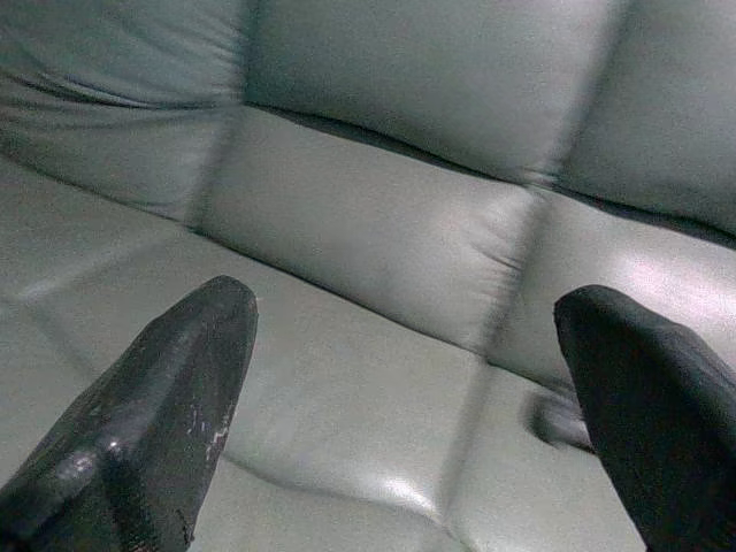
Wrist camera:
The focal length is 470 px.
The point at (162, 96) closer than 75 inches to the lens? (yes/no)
Yes
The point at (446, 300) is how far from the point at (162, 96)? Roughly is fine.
25 inches
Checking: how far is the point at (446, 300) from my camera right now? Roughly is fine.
27 inches
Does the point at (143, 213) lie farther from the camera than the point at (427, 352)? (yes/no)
Yes
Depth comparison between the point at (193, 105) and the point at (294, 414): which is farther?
The point at (193, 105)
